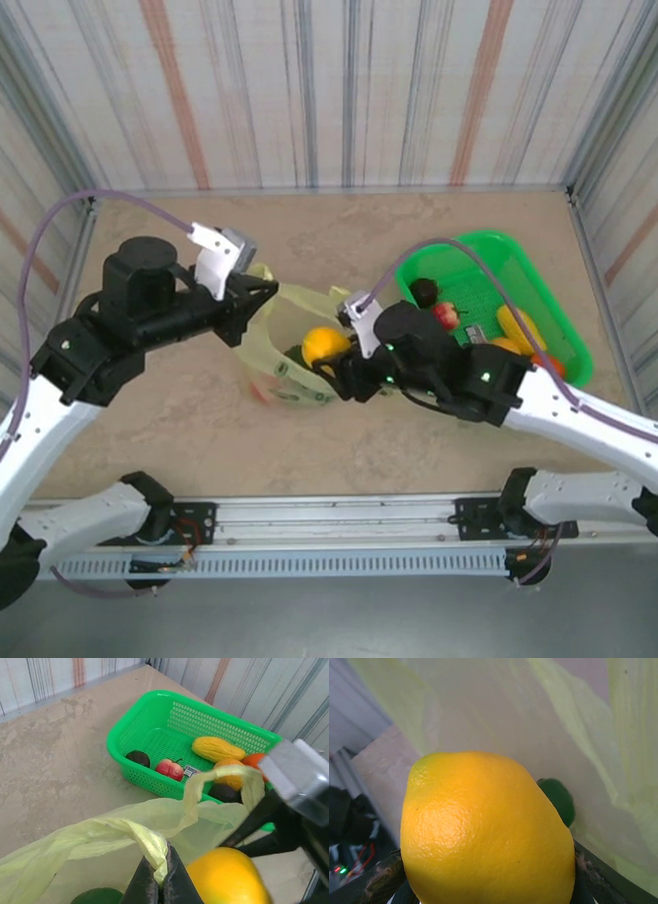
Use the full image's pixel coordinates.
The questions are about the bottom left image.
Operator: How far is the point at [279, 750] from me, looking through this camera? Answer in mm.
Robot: 161mm
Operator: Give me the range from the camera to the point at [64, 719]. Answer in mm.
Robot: 641mm
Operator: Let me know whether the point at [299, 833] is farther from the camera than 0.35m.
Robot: nope
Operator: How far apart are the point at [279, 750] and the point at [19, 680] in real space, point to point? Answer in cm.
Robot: 65cm
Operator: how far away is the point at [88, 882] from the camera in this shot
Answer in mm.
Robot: 426mm
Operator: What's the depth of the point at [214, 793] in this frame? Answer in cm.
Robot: 54cm
